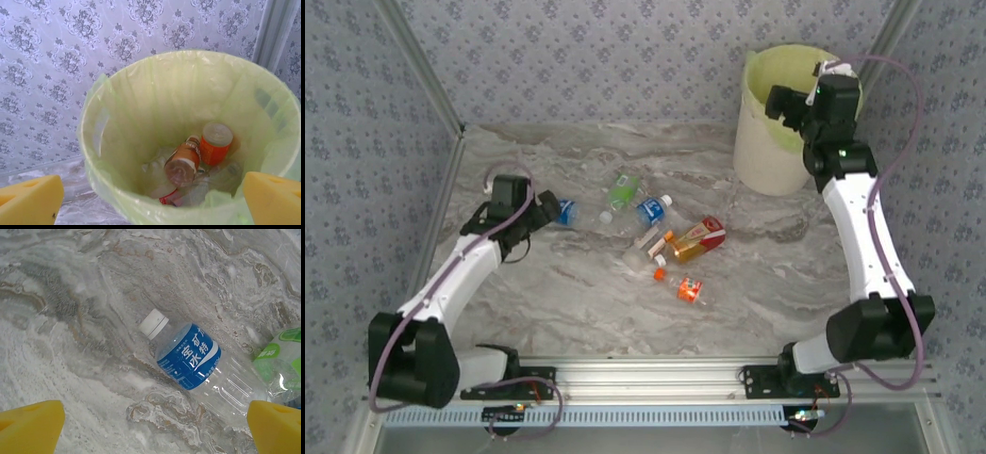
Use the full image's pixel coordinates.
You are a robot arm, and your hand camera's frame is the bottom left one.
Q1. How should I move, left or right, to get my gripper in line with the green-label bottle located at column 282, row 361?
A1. I'm going with right.

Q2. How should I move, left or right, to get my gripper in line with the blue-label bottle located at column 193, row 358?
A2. I'm going with right.

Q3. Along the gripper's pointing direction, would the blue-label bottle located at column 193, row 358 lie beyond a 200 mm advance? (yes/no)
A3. No

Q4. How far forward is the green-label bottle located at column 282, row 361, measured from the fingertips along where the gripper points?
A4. 5.1 in ahead.

